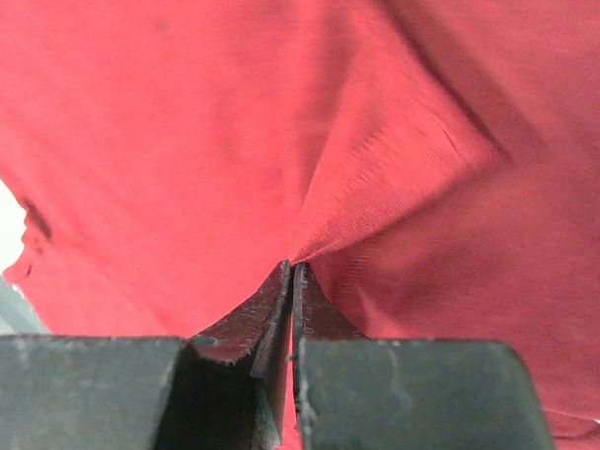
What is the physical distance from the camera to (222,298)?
213mm

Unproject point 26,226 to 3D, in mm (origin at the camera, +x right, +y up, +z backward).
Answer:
(-181, -1, -258)

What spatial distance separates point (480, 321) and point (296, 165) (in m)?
0.092

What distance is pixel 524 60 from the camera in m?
0.101

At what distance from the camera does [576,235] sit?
0.117 m

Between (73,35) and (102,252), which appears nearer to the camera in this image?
(73,35)

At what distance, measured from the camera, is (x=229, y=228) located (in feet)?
0.605

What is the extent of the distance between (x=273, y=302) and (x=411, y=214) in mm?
60

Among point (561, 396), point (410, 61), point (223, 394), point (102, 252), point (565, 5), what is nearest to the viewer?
point (223, 394)

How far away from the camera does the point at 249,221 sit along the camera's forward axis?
0.580 feet

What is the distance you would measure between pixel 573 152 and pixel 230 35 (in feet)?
0.380

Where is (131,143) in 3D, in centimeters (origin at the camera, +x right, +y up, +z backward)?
(-8.1, 3.9, -18.7)

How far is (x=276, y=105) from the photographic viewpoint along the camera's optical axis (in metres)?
0.141

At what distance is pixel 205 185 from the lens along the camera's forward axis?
178 mm

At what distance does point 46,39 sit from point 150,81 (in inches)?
2.38

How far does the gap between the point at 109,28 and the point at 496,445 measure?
0.188 m

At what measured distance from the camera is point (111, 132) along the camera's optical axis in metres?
0.189

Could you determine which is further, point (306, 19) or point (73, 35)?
point (73, 35)

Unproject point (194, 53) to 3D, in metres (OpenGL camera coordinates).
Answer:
(-0.040, 0.065, -0.147)

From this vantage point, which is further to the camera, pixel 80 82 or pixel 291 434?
pixel 291 434

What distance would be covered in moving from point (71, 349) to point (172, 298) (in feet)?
0.699

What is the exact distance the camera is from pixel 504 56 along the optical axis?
103 millimetres

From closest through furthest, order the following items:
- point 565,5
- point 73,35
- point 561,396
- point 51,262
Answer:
point 565,5
point 561,396
point 73,35
point 51,262
